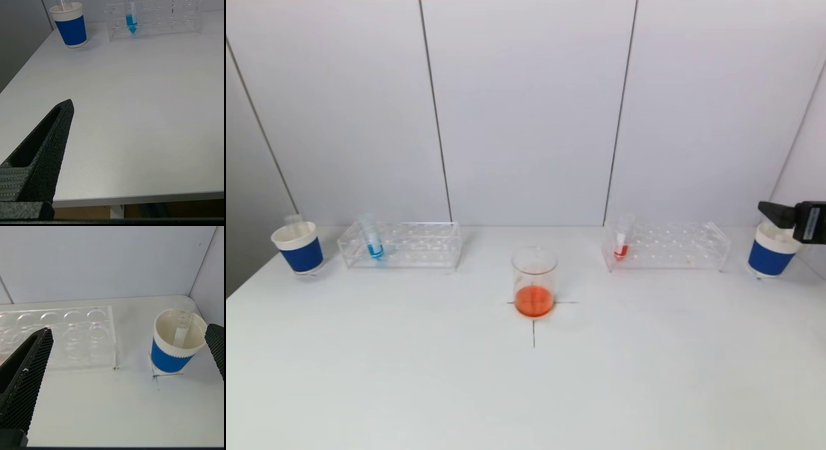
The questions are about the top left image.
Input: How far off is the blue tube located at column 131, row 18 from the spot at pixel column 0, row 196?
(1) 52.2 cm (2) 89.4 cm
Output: 1
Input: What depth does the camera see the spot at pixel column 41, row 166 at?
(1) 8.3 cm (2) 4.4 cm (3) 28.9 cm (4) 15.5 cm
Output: 1
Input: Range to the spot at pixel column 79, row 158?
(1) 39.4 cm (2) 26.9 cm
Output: 2
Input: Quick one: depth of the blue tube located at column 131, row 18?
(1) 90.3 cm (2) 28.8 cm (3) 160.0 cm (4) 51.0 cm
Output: 4
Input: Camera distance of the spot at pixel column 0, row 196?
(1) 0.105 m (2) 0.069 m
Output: 2
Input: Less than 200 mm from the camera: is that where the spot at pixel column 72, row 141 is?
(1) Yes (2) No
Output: 2
